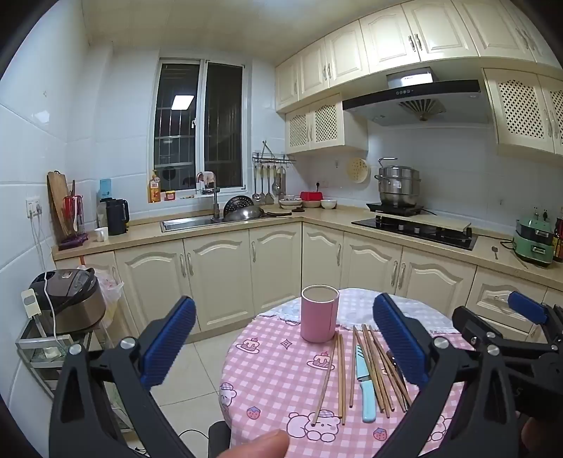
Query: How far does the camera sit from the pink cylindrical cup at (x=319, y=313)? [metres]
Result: About 0.42 meters.
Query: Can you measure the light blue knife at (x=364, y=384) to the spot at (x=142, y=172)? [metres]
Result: About 1.81 meters.
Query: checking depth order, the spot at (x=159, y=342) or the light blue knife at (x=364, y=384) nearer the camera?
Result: The spot at (x=159, y=342).
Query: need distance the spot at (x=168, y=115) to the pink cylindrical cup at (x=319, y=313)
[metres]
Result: About 1.90 meters.
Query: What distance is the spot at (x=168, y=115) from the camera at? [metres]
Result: About 1.46 meters.
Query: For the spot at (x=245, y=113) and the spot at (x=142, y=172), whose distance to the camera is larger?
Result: The spot at (x=245, y=113).
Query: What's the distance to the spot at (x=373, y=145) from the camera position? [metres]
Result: About 1.58 meters.
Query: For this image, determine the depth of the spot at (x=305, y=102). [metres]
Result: About 1.63 meters.
